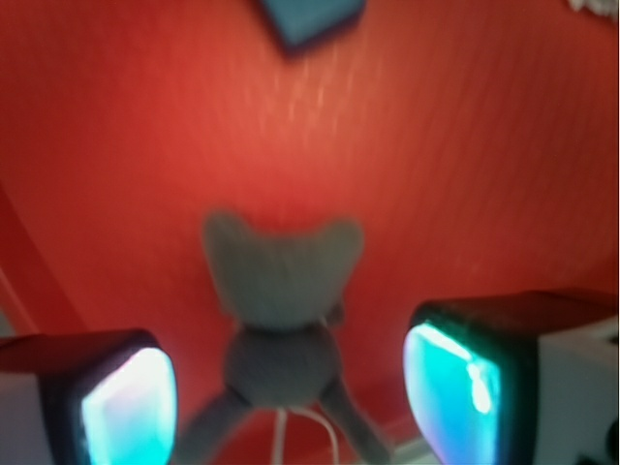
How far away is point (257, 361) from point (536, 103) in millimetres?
137

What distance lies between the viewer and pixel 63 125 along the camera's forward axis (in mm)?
108

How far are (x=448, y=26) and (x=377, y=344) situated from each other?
12.3 centimetres

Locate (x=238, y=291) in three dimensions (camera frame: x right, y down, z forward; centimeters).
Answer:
(-1.7, 1.6, 9.6)

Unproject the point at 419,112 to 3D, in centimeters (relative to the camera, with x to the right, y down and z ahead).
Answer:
(4.5, -4.5, 11.3)

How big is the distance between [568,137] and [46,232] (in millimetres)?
207

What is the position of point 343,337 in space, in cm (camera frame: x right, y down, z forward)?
(2.0, 4.2, 13.2)

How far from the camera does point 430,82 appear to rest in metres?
0.111

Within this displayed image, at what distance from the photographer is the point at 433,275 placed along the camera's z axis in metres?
0.127

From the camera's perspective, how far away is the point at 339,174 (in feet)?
0.383

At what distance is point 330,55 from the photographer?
107 millimetres

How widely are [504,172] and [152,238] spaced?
0.449 ft

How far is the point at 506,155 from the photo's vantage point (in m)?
0.118

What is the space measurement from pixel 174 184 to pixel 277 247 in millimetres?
48

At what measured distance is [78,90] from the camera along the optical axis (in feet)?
0.348

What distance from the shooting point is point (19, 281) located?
4.32 inches

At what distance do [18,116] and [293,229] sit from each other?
0.358ft

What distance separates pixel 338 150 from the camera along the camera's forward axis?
0.115 meters
